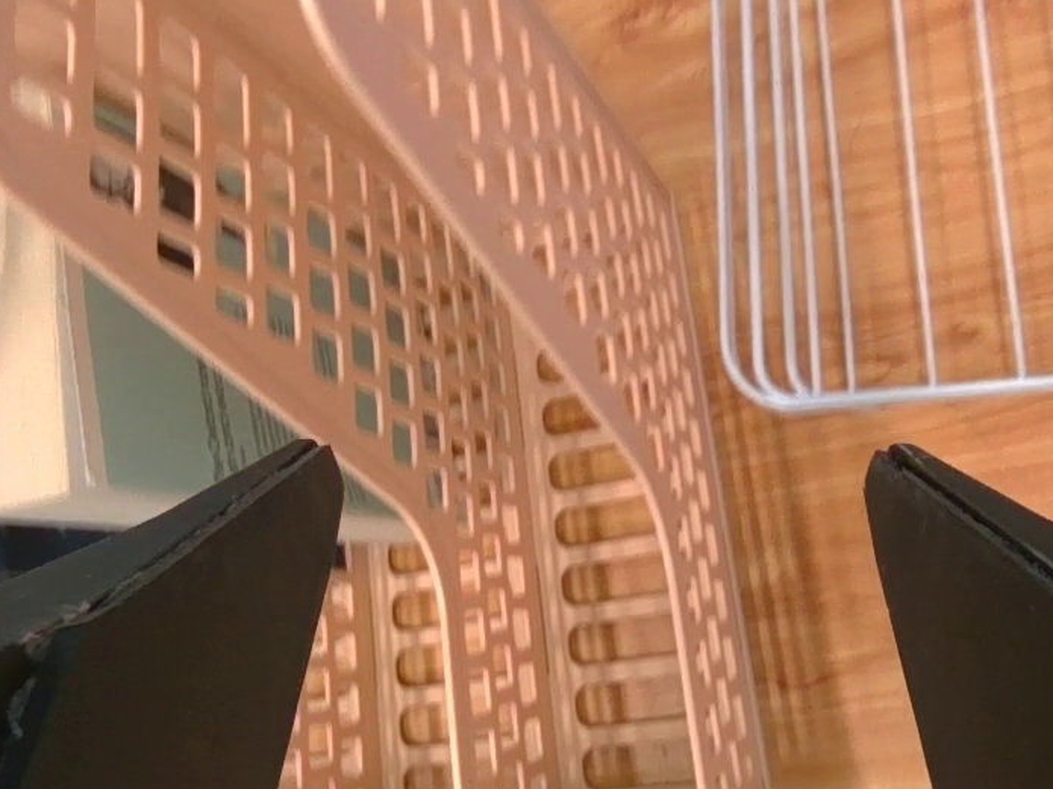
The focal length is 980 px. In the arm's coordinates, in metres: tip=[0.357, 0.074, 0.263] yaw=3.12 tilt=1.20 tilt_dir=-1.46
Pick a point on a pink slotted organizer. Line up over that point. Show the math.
Pink slotted organizer: pixel (387, 226)
Spot straight below the gripper: (812, 578)
Error right in the image ≈ -0.128 m
Error up in the image ≈ 0.119 m
Image right, in the arm's axes = (cos(yaw), sin(yaw)) = (cos(3.12), sin(3.12)) = (-1.000, 0.022)
Image up, in the arm's axes = (-sin(yaw), cos(yaw)) = (-0.022, -1.000)
Move = error right * image right + error up * image up = -0.128 * (-1.000, 0.022) + 0.119 * (-0.022, -1.000) = (0.125, -0.122) m
Goal = tip + move = (0.357, 0.074) + (0.125, -0.122) = (0.482, -0.048) m
Distance to move = sqrt(0.125^2 + (-0.122)^2) = 0.175 m
Lined up before the move (within 0.02 m)? 0.175 >= 0.02, so no
